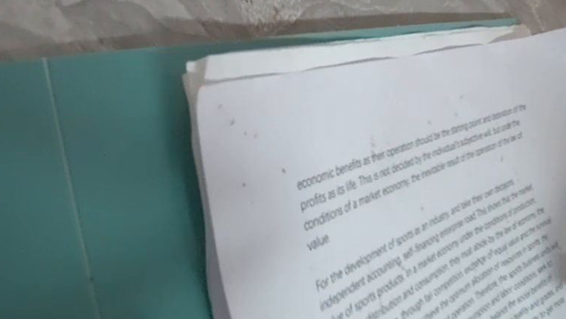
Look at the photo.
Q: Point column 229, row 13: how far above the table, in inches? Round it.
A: Its height is 0 inches.
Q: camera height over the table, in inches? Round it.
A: The camera is at 4 inches.
